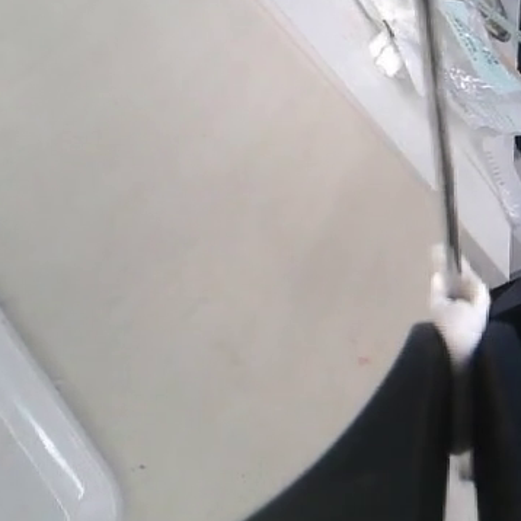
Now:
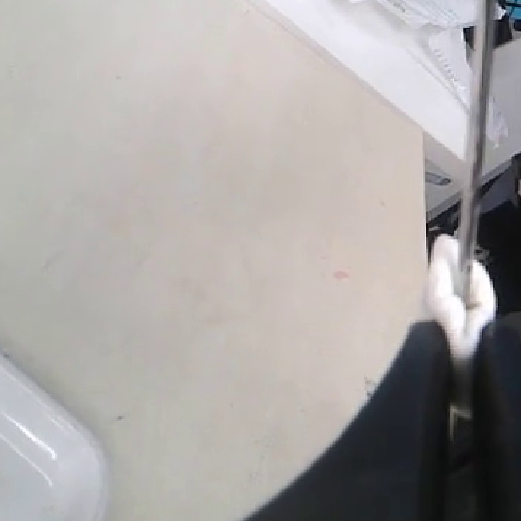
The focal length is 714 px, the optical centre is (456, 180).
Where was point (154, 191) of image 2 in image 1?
[214, 248]
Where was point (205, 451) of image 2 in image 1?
[212, 517]
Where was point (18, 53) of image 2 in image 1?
[123, 100]
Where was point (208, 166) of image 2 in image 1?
[265, 232]
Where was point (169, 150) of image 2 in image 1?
[234, 211]
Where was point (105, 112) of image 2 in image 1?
[186, 166]
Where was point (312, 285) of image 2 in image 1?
[337, 365]
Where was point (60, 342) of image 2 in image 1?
[104, 381]
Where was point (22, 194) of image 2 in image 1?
[100, 232]
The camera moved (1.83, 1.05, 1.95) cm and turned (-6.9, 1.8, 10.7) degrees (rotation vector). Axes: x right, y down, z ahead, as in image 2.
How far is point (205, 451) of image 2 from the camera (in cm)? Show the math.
In image 1: (212, 517)
Lens distortion: too large to triangulate
Depth by eye ≈ 33.5 cm
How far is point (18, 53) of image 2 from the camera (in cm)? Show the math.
In image 1: (123, 100)
Lens distortion: too large to triangulate
Depth by eye ≈ 39.2 cm
